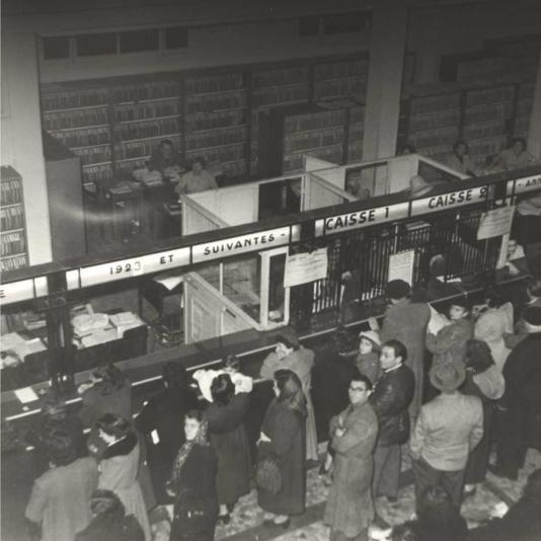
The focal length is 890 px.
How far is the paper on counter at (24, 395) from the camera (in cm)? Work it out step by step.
Endpoints: (16, 398), (35, 391)
True span ≈ 15.2 cm
Span in the image = √((35 - 16)² + (398 - 391)²) = 20 px
Distance = focal length × true span / span in the image = 890 × 15.2 / 20 = 676.4 cm
